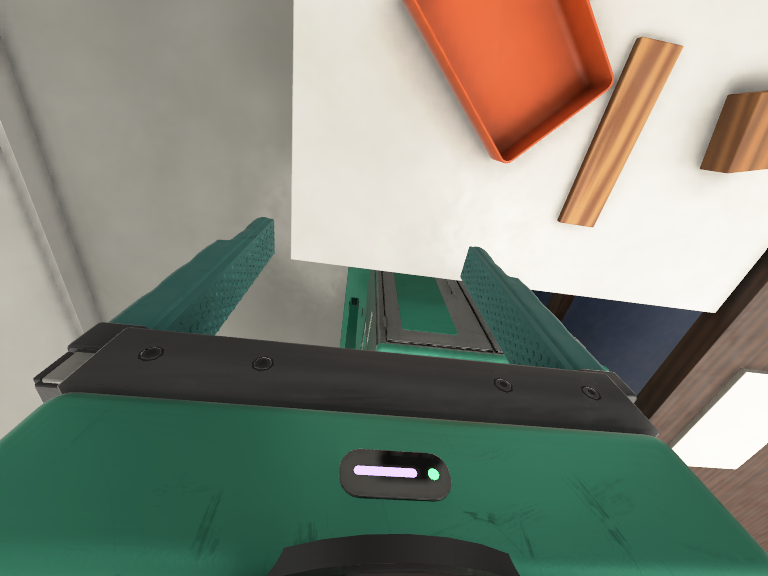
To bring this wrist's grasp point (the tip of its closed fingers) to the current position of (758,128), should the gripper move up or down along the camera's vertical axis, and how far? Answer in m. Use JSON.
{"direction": "up", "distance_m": 0.168}

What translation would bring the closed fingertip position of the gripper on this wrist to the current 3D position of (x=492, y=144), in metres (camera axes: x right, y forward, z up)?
(0.138, 0.159, 0.146)

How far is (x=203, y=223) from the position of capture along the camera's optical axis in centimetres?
114.6

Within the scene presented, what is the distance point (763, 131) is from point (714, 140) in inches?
1.63

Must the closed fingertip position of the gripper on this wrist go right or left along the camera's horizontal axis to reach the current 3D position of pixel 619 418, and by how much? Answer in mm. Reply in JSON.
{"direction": "right", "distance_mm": 64}

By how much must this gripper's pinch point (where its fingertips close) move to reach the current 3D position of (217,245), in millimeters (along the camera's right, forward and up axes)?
(-72, -61, -6)

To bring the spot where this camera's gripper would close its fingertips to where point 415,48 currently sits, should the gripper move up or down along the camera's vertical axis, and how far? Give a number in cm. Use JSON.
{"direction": "up", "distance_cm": 25.2}

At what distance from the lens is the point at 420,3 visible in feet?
1.091

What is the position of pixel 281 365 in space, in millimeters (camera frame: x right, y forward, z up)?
(-24, 71, -18)

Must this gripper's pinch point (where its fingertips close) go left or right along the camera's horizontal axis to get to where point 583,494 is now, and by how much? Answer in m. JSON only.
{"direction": "right", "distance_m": 0.043}

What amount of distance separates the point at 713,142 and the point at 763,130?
0.042 meters

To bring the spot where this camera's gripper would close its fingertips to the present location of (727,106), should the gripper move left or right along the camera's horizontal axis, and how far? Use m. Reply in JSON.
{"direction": "right", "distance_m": 0.444}

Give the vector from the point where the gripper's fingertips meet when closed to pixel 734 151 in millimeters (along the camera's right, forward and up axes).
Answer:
(450, 179, 146)

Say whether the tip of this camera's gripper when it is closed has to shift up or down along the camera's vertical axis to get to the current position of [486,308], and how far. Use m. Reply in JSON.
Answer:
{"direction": "down", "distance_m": 0.038}

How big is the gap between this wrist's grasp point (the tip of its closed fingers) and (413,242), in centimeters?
27.2

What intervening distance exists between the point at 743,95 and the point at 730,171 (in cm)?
8.7

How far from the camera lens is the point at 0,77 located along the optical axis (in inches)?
34.57

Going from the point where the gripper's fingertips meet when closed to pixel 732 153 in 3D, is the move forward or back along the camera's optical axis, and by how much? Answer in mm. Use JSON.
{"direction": "forward", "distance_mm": 181}

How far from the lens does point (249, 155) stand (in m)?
1.039

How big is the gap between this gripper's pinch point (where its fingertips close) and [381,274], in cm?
50.8
